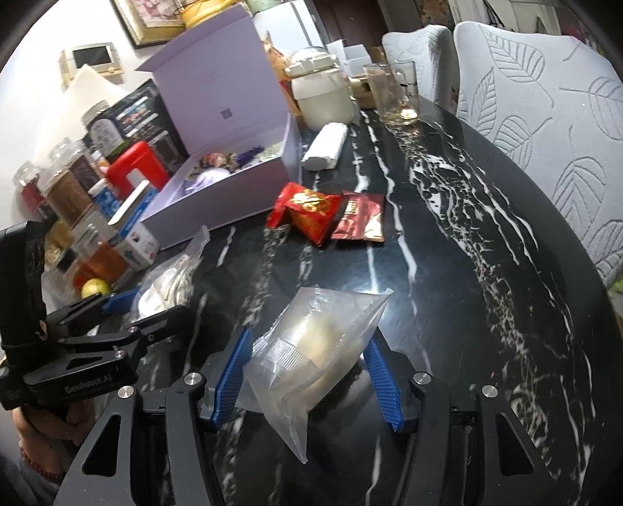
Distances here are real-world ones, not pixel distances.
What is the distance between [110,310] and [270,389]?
168mm

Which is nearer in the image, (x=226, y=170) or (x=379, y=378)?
(x=379, y=378)

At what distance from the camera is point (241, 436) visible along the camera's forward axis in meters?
0.116

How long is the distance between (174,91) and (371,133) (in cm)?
37.8

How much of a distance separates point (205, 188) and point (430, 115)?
397mm

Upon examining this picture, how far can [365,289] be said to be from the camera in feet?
0.542

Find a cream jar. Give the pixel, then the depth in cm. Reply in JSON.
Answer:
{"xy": [323, 92], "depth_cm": 33.7}

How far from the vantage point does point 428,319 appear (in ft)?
0.443

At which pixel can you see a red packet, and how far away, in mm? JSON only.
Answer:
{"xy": [309, 210], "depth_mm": 205}

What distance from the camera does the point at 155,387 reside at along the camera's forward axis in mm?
157

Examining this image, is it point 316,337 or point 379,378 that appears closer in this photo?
point 379,378

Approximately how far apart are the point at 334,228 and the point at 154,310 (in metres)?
0.168

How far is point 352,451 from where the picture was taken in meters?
0.095

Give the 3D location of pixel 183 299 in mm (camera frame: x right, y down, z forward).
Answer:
(-103, 36, 172)

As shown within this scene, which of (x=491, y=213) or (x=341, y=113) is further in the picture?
(x=341, y=113)

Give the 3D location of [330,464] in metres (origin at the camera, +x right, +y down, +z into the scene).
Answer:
(0.011, 0.113, 0.093)

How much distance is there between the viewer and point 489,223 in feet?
0.541

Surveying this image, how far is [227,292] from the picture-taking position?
207 millimetres

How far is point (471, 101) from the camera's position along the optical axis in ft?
0.984

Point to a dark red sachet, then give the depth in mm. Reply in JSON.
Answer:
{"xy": [362, 220], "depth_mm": 201}
